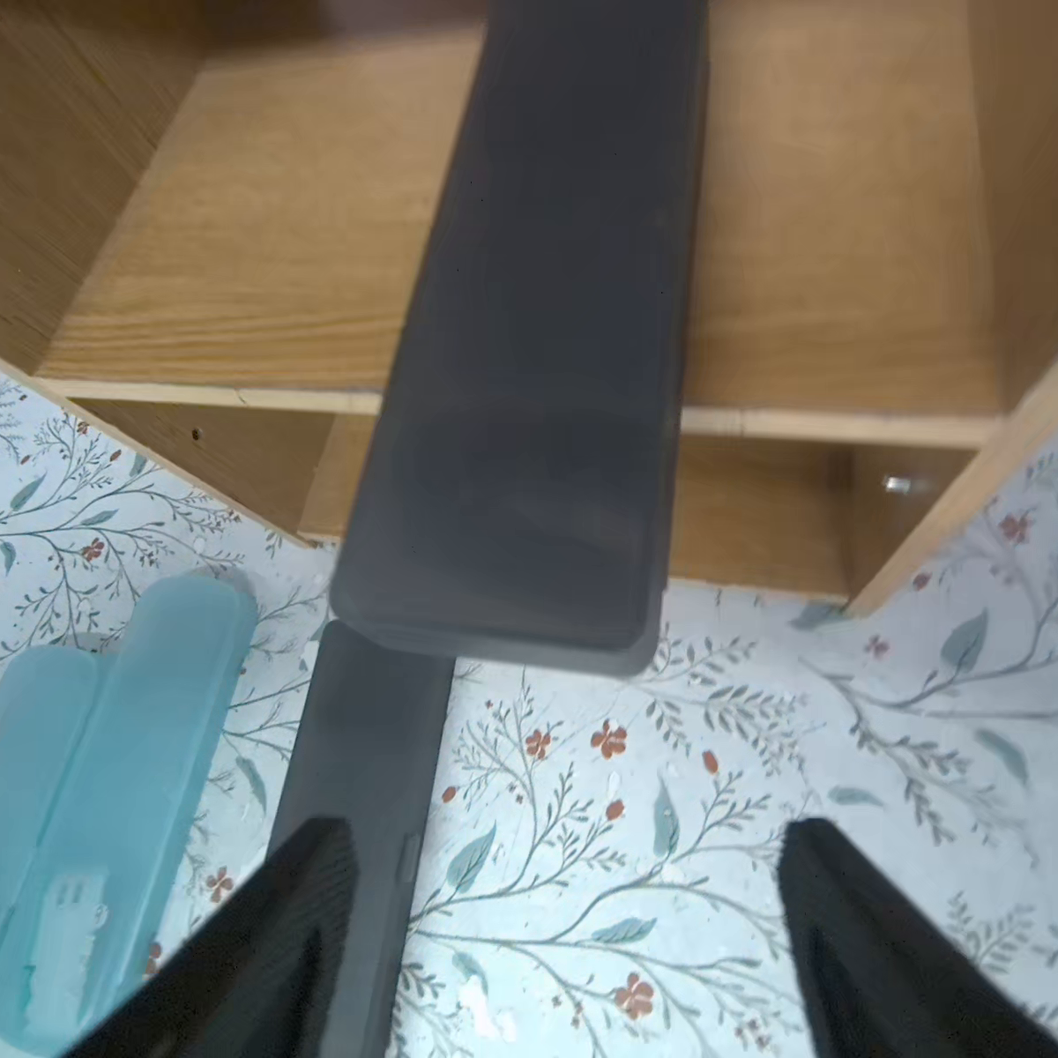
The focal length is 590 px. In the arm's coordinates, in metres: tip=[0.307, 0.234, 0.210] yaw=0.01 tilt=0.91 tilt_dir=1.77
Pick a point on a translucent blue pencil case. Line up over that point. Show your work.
Translucent blue pencil case: at (28, 916)
Spot straight below the gripper: (667, 830)
Error right in the picture ≈ -0.328 m
Error up in the picture ≈ -0.043 m
Picture right, in the arm's axes = (cos(yaw), sin(yaw)) = (cos(0.01), sin(0.01)) = (1.000, 0.010)
Picture up, in the arm's axes = (-sin(yaw), cos(yaw)) = (-0.010, 1.000)
Move = error right · picture right + error up · picture up = -0.328 · (1.000, 0.010) + (-0.043) · (-0.010, 1.000) = (-0.328, -0.046) m
Target = tip + move = (0.307, 0.234) + (-0.328, -0.046) = (-0.021, 0.188) m
Distance to move = √((-0.328)² + (-0.046)²) = 0.331 m
Lined up to begin with (within 0.02 m)? 0.331 ≥ 0.02, so no
